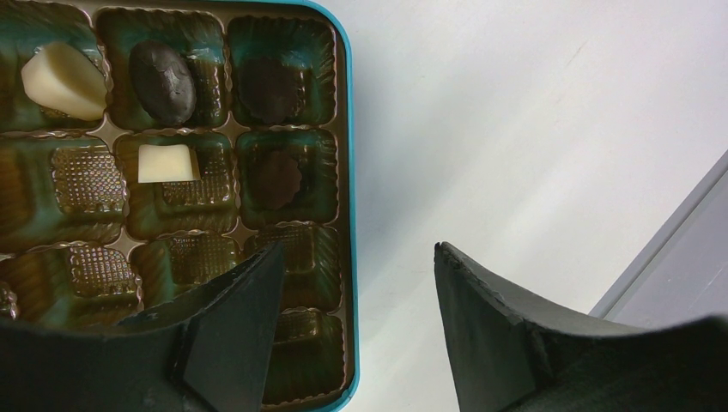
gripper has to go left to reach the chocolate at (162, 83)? Yep
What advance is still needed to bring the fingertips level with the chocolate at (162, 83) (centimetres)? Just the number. 5.5
